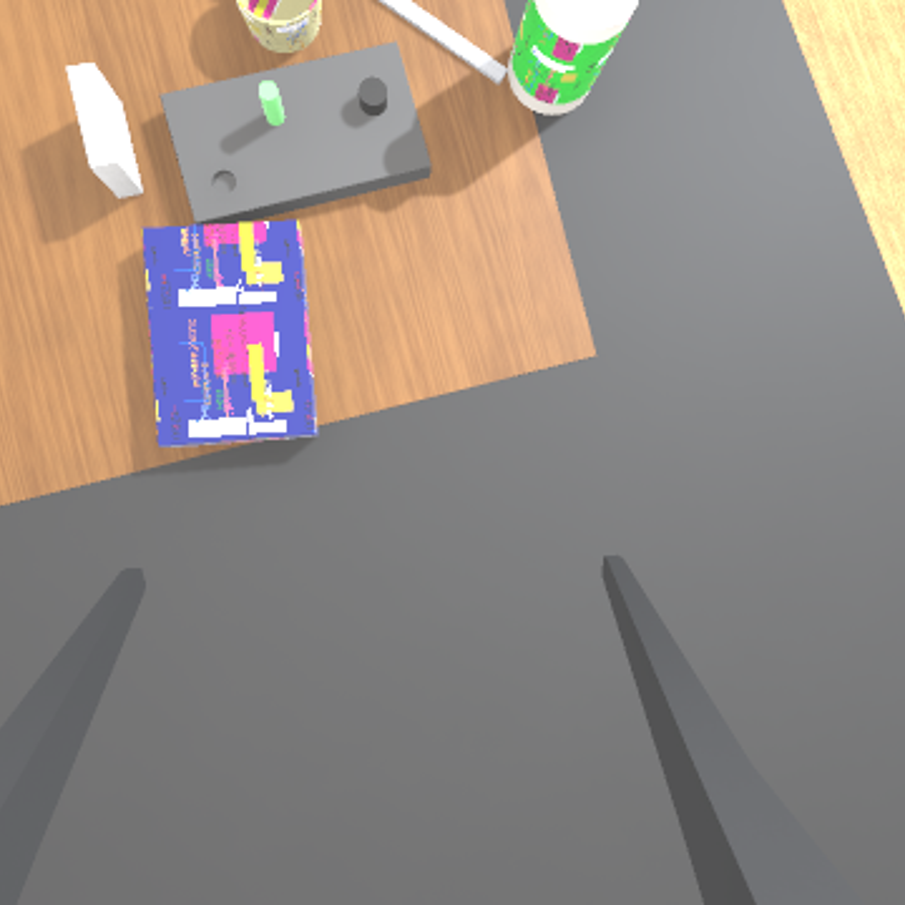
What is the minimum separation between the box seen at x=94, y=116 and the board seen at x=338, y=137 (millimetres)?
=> around 29mm
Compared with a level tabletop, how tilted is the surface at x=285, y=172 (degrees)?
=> around 0 deg
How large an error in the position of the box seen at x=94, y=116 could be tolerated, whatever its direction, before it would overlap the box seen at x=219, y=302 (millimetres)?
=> around 33mm
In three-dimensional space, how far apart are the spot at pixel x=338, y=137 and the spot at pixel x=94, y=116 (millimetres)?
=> around 150mm
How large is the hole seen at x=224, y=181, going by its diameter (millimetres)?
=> around 16mm
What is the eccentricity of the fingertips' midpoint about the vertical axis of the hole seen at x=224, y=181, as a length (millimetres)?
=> around 236mm
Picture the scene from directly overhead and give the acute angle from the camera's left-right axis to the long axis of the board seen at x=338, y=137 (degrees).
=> around 16 deg
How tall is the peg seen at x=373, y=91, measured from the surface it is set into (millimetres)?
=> around 14mm
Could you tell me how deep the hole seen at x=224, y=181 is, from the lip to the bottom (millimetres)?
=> around 6mm
